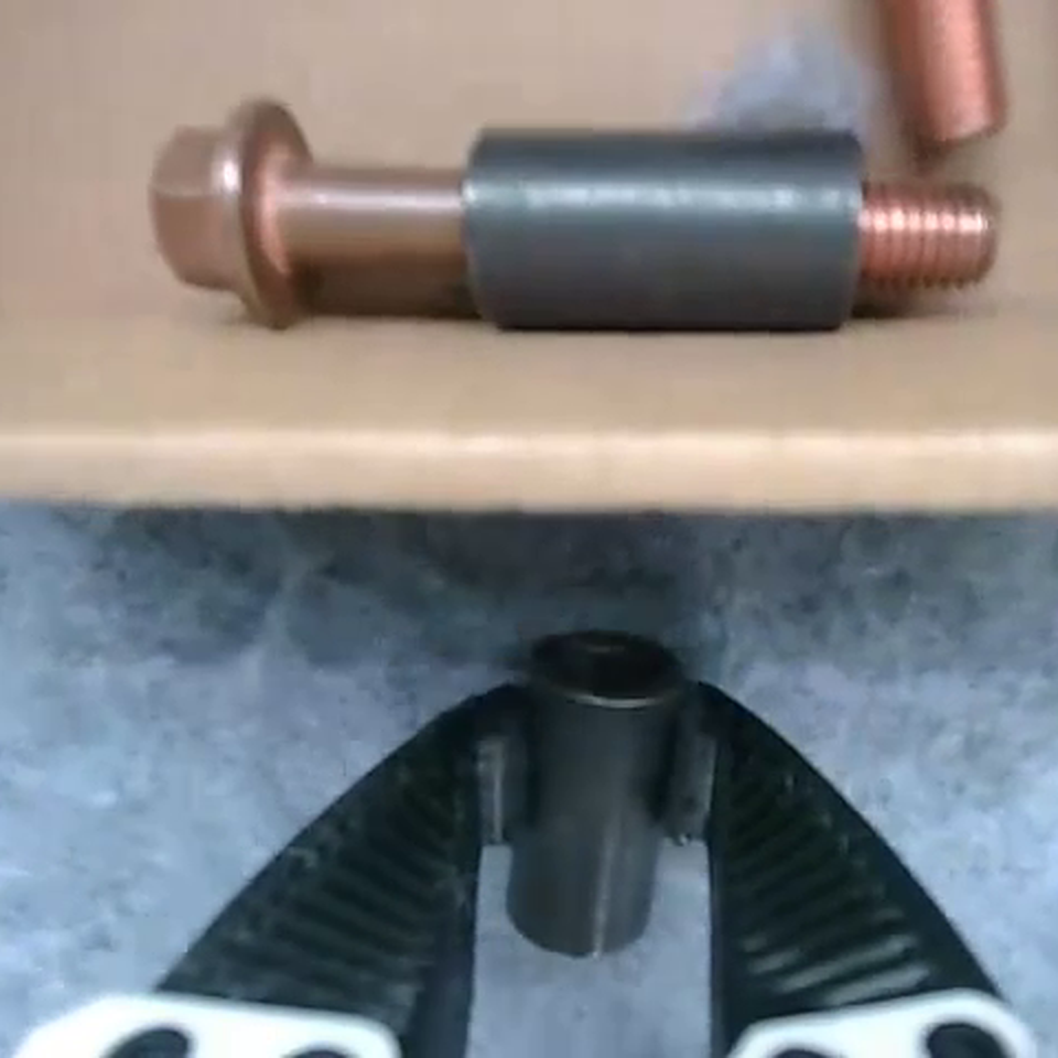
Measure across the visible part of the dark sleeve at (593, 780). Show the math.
Physical size ≈ 3.7 cm
Opposite edges: (576, 955), (608, 633)
Size in the image = √((608 - 576)² + (955 - 633)²) = 324 px
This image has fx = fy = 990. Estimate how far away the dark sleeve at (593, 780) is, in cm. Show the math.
Depth = focal length × physical size / size in the image = 990 × 3.7 / 324 = 11.3 cm
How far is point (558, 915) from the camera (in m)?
0.113
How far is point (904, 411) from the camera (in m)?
0.061
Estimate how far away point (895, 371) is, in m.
0.073
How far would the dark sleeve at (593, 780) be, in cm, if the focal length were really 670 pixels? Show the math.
Depth = focal length × physical size / size in the image = 670 × 3.7 / 324 = 7.7 cm
